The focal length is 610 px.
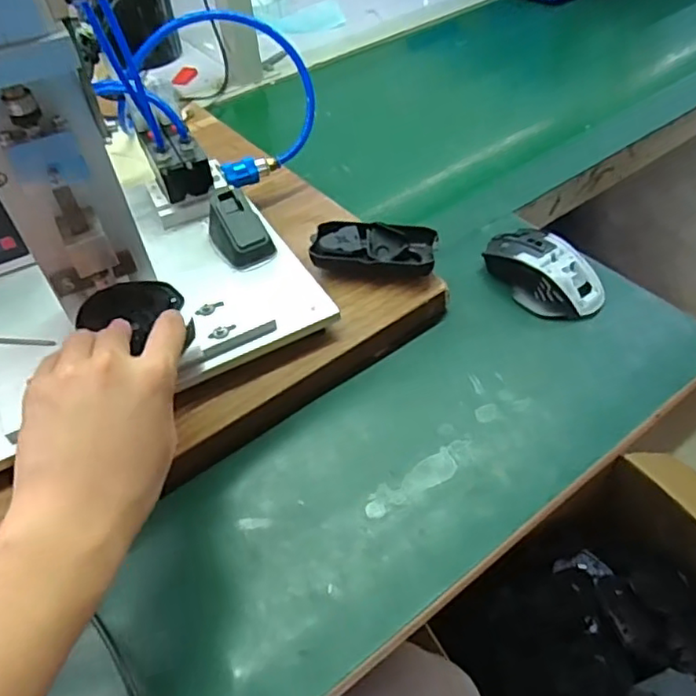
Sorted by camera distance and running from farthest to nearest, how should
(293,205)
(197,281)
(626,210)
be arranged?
(626,210) → (293,205) → (197,281)

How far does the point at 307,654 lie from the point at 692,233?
94.2 cm

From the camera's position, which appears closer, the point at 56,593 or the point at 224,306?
the point at 56,593

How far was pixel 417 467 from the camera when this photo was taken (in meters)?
0.444

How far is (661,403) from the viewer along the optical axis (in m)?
0.468

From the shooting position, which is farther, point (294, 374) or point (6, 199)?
point (294, 374)

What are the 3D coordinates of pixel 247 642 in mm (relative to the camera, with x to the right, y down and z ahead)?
(-63, 184, 381)

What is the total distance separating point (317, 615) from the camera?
15.07 inches

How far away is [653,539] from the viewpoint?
810mm

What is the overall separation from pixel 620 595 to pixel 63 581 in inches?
27.47

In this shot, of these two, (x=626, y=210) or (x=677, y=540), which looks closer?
(x=677, y=540)

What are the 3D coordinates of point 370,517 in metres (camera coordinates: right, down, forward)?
(0.016, 0.117, 0.423)

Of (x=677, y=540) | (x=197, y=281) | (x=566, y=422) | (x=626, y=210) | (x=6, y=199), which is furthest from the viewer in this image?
(x=626, y=210)

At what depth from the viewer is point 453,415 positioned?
47.5cm

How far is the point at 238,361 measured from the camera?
472 mm

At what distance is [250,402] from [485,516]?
194mm

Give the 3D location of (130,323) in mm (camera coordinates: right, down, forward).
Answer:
(-148, -17, 414)

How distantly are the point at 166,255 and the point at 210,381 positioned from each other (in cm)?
14.5

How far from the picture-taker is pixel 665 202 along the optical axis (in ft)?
3.266

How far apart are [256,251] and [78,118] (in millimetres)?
191

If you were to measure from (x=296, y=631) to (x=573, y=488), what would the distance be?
0.678ft

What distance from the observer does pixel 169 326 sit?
36.3 centimetres

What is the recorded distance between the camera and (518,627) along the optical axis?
0.742m
